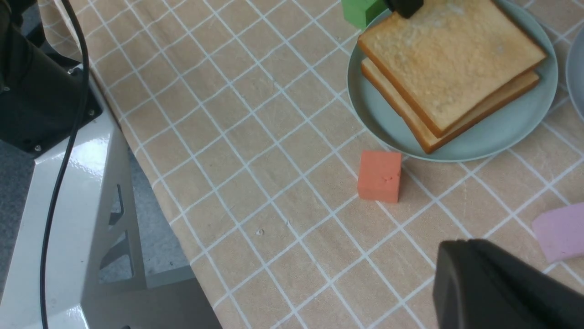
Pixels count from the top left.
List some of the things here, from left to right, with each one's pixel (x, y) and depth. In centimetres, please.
1. orange block: [379, 177]; 35.2 cm
2. bread slice: [444, 60]; 36.4 cm
3. light blue plate: [512, 123]; 37.6 cm
4. bread slice: [519, 85]; 36.9 cm
5. pink block: [559, 233]; 30.7 cm

